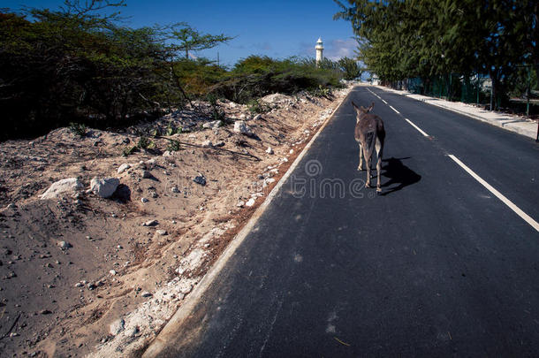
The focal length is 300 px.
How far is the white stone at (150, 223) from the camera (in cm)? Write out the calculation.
Edge pixels: (142, 224), (158, 222)
True size ≈ 25.2 cm
Size in the image = √((158 - 142)² + (224 - 222)²) = 16 px
Distance = focal length · true size / size in the image = 300 · 25.2 / 16 = 472.5 cm
